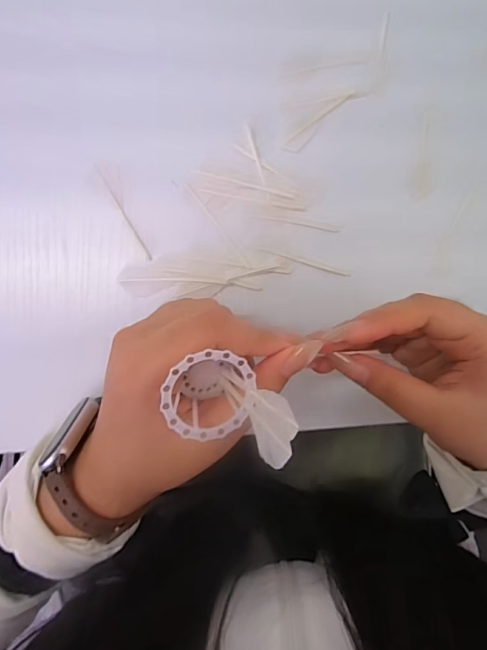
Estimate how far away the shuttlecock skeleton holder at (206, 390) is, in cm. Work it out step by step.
Edges: (160, 387), (256, 387)
True size ~ 4.4 cm
Apparent size = 256 - 160 = 96 px
Focal length ~ 420 px
Distance from the camera = focal length * true size / apparent size = 420 * 4.4 / 96 = 19.3 cm
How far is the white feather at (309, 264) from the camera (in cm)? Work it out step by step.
Edges: (261, 248), (348, 275)
True size ~ 6.1 cm
Apparent size = sqrt((348 - 261)**2 + (275 - 248)**2) = 91 px
Distance from the camera = focal length * true size / apparent size = 420 * 6.1 / 91 = 28.2 cm
